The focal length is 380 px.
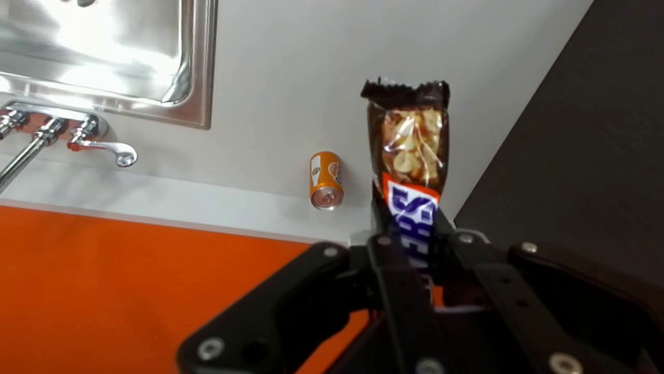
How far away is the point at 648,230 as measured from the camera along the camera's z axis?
0.432 metres

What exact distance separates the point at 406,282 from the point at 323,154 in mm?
593

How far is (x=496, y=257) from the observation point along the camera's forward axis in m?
0.120

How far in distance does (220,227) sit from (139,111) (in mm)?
231

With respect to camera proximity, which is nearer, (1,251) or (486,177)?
(1,251)

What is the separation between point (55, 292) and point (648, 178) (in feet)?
2.636

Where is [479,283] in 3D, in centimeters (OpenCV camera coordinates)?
(3.7, 2.4, 9.7)

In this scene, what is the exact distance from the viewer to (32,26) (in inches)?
24.35

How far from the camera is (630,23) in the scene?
49.3cm

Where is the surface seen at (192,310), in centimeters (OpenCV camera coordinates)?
(-22.3, 19.3, 59.8)

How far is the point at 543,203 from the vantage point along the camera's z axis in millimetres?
581

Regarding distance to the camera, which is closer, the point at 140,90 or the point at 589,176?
the point at 589,176

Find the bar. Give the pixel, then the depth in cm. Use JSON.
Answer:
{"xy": [412, 145], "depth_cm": 14.3}

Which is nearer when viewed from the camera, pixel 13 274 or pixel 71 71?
pixel 13 274

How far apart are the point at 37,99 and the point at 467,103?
0.691 metres

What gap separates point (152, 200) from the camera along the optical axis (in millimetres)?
663

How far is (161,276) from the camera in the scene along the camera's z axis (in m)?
0.611

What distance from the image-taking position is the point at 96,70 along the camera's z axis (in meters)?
0.635
